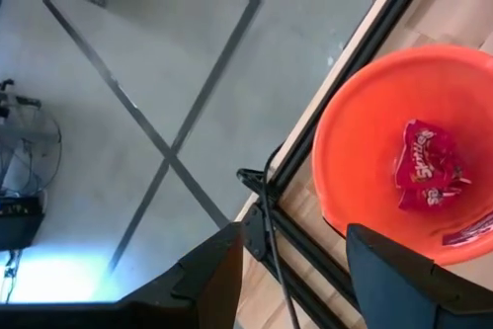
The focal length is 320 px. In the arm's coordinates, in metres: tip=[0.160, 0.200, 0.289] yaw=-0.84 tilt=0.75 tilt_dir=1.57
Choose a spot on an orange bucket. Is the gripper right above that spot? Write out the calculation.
Orange bucket: at (445, 85)
Where the gripper would land: (423, 225)
Gap right in the image ≈ 0.031 m
Gap up in the image ≈ 0.119 m
Image right, in the arm's axes = (cos(yaw), sin(yaw)) = (cos(-0.84), sin(-0.84)) = (0.667, -0.745)
Image up, in the arm's axes = (-sin(yaw), cos(yaw)) = (0.745, 0.667)
Move = gap right × image right + gap up × image up = 0.031 × (0.667, -0.745) + 0.119 × (0.745, 0.667) = (0.109, 0.056) m
New position = tip + move = (0.160, 0.200) + (0.109, 0.056) = (0.269, 0.256) m
Distance to move = √(0.109² + 0.056²) = 0.123 m
Lined up (within 0.02 m)? 0.123 ≥ 0.02, so no
